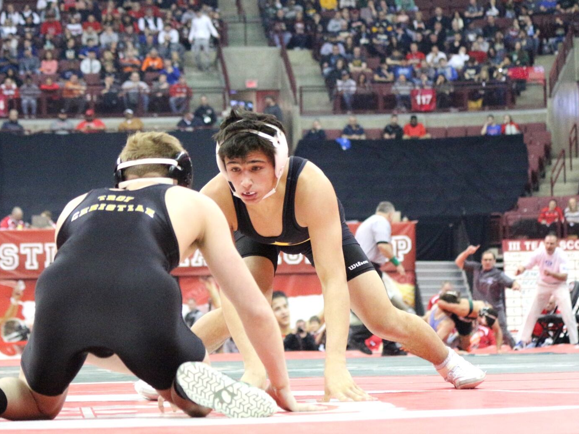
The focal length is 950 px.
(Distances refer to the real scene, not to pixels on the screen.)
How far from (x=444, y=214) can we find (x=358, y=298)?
13.1 m

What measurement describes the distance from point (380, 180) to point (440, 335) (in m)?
7.48

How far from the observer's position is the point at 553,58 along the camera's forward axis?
2265 centimetres

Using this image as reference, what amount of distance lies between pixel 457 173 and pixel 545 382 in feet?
43.7

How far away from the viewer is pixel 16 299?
1247cm

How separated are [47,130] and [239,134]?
1483 cm

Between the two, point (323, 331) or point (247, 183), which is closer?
point (247, 183)

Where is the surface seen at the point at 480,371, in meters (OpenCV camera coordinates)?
(0.91, 0.74, 4.54)

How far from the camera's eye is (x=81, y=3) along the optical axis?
22.9 meters

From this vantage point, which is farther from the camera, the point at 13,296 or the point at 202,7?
the point at 202,7

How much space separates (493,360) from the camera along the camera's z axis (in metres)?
8.75

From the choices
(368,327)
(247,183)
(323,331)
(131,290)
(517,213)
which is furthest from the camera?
(517,213)

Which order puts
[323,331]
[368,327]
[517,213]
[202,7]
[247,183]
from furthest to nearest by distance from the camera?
[202,7]
[517,213]
[323,331]
[368,327]
[247,183]

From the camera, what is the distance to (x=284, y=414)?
2934 millimetres

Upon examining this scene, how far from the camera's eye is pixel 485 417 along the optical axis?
2.73 metres

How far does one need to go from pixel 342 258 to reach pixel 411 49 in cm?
1904

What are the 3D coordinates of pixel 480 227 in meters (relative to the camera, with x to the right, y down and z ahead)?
(3.32, 0.19, 16.47)

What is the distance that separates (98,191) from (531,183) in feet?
55.2

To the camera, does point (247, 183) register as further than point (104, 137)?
No

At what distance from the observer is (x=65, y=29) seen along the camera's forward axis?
2181cm

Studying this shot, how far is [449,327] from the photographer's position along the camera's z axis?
10.9 m

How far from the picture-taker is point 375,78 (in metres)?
21.3

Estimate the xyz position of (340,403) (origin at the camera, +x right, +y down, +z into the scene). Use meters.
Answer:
(0.19, 0.68, 3.46)
